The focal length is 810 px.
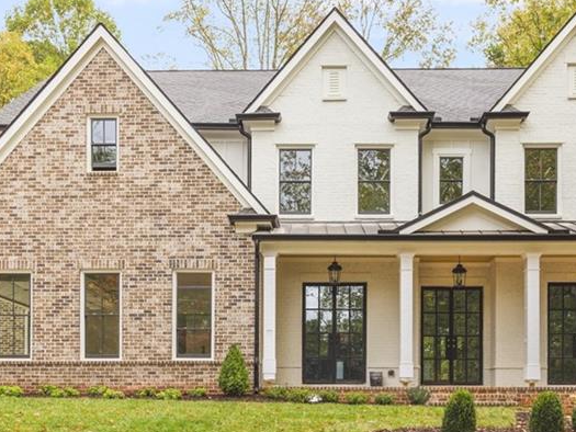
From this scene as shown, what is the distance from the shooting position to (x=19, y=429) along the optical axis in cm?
1133

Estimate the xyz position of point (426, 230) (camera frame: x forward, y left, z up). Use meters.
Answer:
(16.88, -2.89, -0.31)

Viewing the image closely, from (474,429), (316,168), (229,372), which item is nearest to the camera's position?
(474,429)

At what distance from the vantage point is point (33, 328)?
1678cm

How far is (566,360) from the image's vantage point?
1831 cm

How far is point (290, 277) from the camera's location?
1842cm

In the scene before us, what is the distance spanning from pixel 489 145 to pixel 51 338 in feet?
35.7

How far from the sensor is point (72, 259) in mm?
16928

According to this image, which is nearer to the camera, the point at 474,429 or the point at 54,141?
the point at 474,429

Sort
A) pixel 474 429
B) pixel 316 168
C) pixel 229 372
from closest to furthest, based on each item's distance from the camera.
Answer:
pixel 474 429 → pixel 229 372 → pixel 316 168

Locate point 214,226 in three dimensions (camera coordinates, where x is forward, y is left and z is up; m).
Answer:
(16.88, 1.53, -0.22)

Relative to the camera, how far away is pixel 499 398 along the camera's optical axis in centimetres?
1582

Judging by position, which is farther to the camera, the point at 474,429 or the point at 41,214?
the point at 41,214

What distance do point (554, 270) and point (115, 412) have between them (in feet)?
35.1

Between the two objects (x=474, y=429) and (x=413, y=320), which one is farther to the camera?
(x=413, y=320)

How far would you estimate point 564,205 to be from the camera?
18.8 meters

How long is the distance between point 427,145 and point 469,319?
4.23m

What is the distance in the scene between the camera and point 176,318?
55.1 feet

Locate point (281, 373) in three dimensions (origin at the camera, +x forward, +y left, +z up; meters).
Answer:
(18.13, 0.15, -3.53)

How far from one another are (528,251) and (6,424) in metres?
10.7

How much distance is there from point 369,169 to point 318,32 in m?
3.37

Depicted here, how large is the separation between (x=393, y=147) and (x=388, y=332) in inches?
168

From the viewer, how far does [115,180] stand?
17.0m
